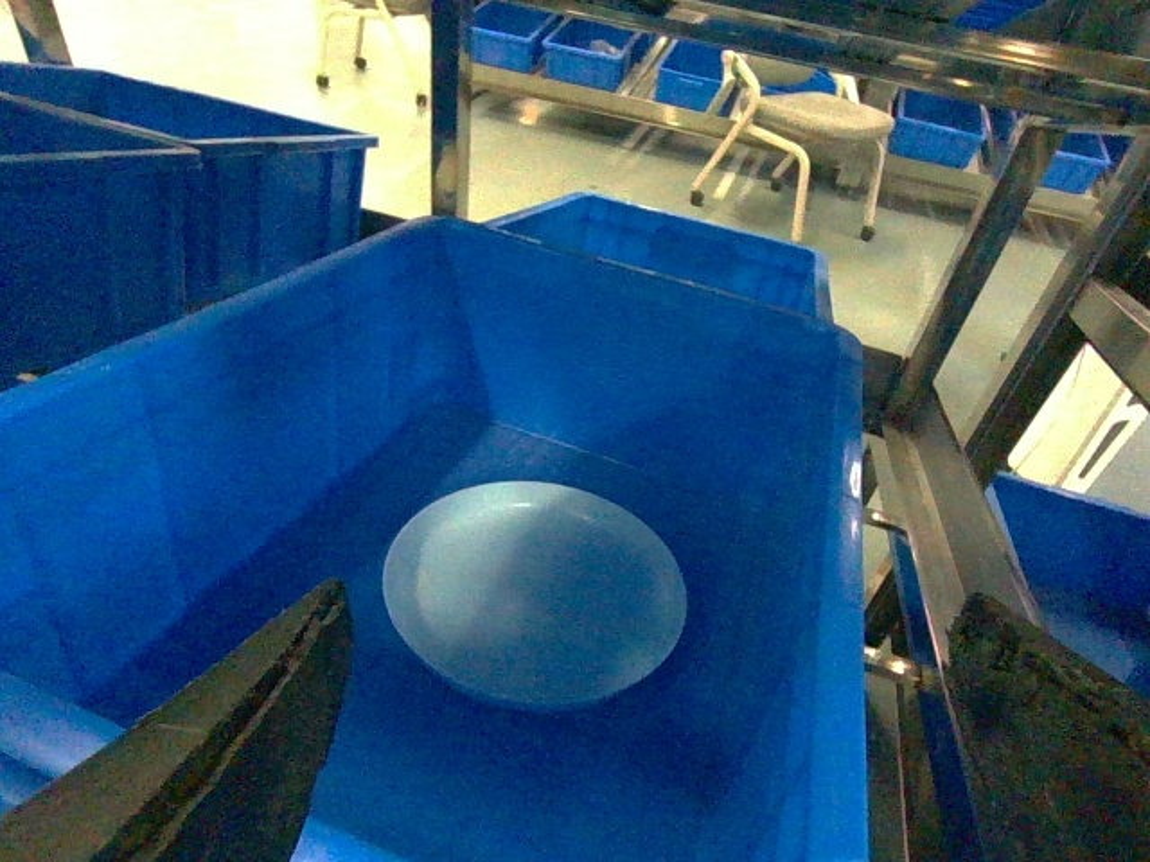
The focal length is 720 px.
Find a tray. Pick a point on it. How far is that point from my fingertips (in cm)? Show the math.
Where the fingertips would meet: pixel (648, 609), depth ≈ 10.1 cm
Tray: pixel (534, 589), depth ≈ 46.3 cm
Ahead = object depth - fingertip depth = 46.3 - 10.1 = 36.2 cm
Right of the fingertips ≈ -4.1 cm
Down from the fingertips ≈ 7.0 cm
Straight-line distance = √(ahead² + right² + down²) = √(36.2² + (-4.1)² + 7.0²) = 37.1 cm
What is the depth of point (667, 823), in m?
0.350
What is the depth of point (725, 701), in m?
0.412
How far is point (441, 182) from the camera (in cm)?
96.5
